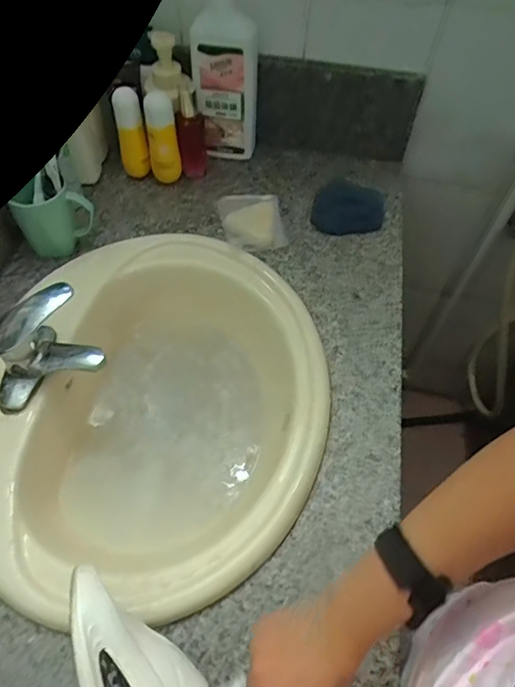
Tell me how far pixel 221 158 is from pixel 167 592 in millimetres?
668

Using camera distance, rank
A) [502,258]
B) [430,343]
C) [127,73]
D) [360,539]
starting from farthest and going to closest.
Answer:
1. [430,343]
2. [502,258]
3. [127,73]
4. [360,539]

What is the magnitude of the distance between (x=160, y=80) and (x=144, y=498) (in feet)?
2.032

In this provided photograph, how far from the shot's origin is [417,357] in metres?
1.343

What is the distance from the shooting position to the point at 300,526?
0.580 metres

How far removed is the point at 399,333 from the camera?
716 mm

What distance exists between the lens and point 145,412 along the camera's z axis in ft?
2.385

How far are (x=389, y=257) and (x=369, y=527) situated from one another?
1.305 feet

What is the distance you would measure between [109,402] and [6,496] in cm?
18.5

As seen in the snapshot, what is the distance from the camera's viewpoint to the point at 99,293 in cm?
79.3

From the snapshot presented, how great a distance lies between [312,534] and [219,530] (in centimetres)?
12.4

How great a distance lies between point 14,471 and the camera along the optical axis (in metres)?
0.586

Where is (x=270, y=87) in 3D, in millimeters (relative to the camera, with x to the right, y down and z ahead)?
(22, -411, 838)

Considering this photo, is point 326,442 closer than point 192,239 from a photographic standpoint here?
Yes

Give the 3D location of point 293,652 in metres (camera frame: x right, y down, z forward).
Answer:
(0.028, 0.241, 0.407)

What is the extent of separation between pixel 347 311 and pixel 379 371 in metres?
0.101

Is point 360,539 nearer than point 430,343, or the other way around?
point 360,539

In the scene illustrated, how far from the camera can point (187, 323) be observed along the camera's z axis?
2.636 ft

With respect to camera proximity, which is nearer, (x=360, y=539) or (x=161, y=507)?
(x=360, y=539)

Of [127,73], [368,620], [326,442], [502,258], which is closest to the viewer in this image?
[368,620]

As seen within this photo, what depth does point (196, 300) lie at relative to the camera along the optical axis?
2.597 ft

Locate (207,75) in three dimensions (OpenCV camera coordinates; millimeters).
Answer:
(-76, -403, 786)

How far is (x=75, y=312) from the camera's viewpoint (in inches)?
31.11
